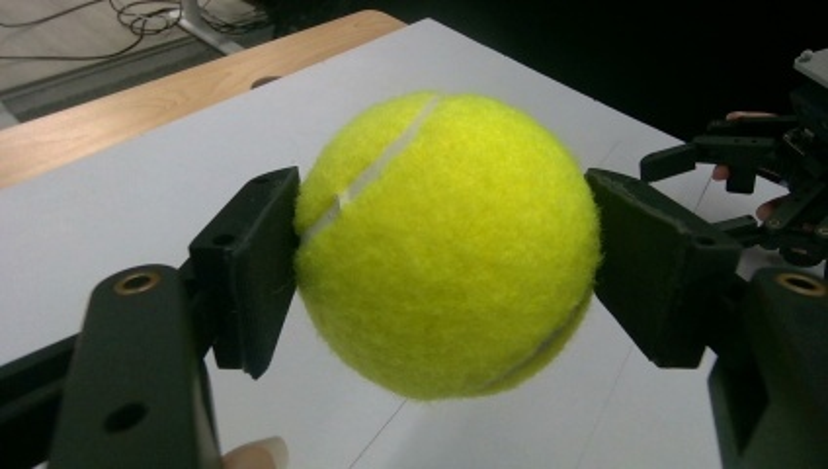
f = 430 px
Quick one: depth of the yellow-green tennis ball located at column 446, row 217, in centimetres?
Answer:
about 7.8 cm
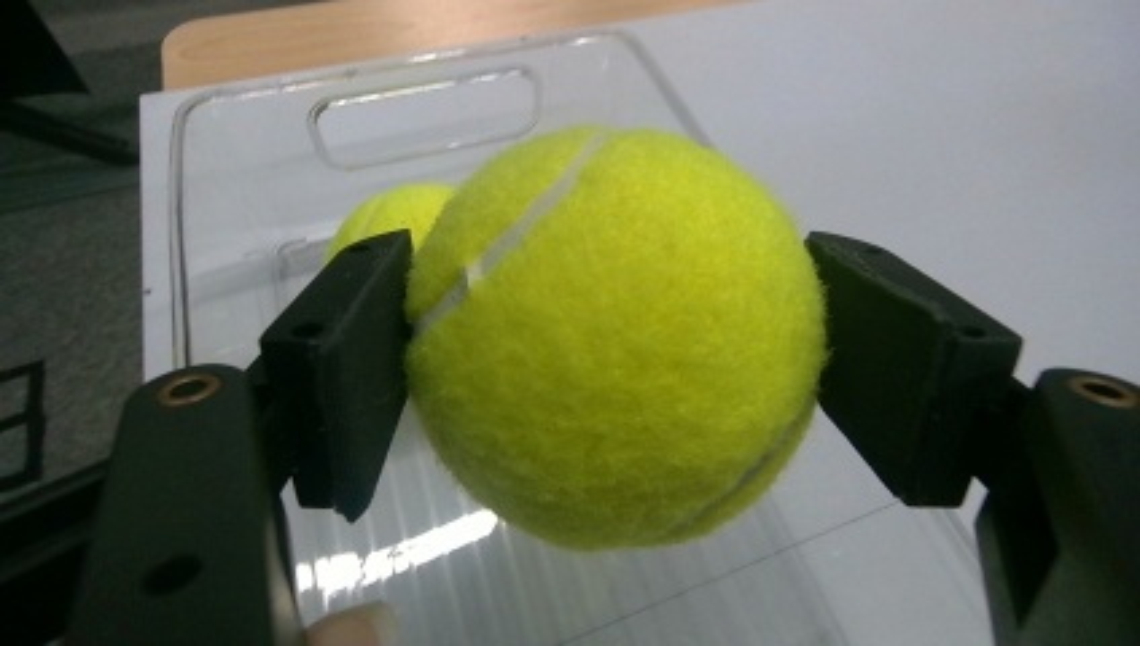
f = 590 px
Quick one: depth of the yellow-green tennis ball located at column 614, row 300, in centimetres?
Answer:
about 7.9 cm
